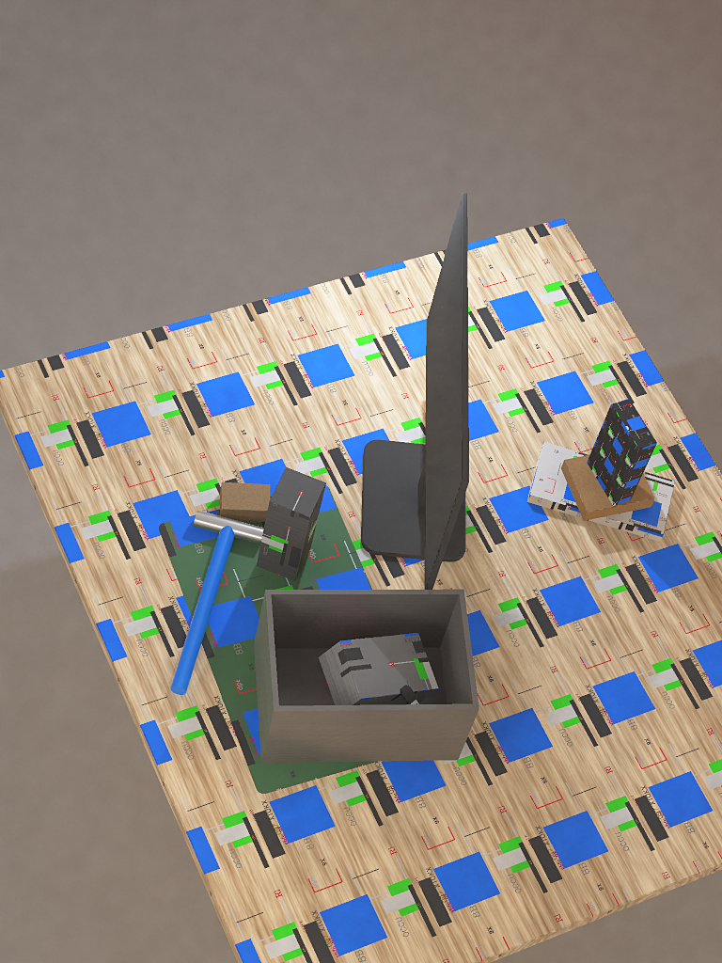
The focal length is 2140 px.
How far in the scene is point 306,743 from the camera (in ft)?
10.314

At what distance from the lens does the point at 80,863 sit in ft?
13.139

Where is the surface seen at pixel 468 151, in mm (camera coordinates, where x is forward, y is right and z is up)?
(5132, 259, 792)

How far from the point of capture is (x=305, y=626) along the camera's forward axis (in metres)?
3.242

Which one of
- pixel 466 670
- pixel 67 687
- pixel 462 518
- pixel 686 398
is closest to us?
pixel 466 670

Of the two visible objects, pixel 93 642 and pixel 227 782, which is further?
pixel 93 642

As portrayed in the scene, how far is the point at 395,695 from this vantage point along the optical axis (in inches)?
123.84

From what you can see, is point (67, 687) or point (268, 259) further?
point (268, 259)

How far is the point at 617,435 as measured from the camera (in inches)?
133.38

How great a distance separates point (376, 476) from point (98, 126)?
1845 millimetres

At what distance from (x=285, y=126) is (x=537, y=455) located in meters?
1.787

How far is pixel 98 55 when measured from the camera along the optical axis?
5.131 meters

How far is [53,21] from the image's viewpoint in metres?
5.170

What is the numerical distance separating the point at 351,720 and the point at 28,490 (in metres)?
1.538

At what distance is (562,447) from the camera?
3558 mm

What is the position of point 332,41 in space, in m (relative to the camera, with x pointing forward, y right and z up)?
(5.267, -0.071, 1.084)

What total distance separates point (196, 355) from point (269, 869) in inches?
36.39
